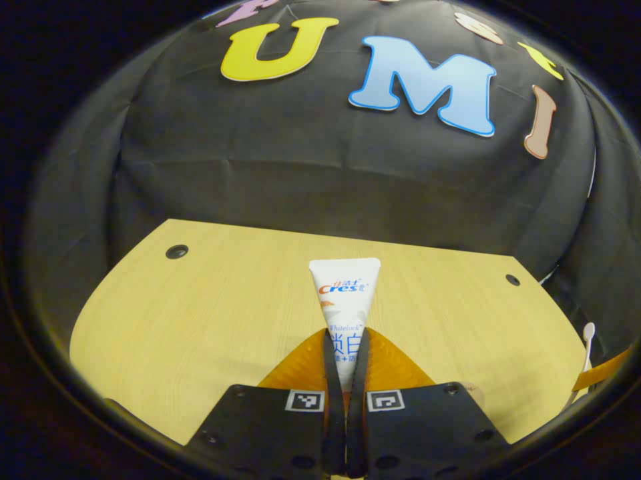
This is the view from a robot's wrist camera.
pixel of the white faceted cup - Not in view
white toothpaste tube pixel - (x=344, y=300)
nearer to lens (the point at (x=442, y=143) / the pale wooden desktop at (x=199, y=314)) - The pale wooden desktop at (x=199, y=314)
